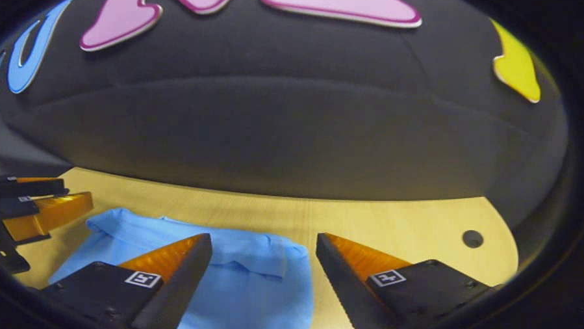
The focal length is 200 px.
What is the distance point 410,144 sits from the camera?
240 mm

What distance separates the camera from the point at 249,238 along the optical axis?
245 mm

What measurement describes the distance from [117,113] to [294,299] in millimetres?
392

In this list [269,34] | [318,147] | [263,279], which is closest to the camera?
[269,34]

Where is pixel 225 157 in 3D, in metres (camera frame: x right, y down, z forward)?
(-0.094, -0.011, 0.271)

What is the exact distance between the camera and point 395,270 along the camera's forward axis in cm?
7.9

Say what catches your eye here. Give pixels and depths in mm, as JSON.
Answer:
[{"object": "shirt", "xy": [248, 294], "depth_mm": 171}]

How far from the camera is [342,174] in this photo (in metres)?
0.29

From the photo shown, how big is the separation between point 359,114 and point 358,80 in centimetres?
4.7

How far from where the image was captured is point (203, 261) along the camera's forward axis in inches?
4.55

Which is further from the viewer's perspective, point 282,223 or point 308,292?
point 282,223

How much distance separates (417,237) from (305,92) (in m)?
0.32

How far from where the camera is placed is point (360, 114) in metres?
0.22

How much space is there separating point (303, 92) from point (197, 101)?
125 millimetres

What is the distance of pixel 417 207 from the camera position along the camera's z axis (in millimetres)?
339

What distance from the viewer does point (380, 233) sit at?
0.929 feet

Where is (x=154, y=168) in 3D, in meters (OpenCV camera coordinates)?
(-0.248, 0.008, 0.295)

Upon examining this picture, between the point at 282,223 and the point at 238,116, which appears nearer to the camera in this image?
the point at 238,116
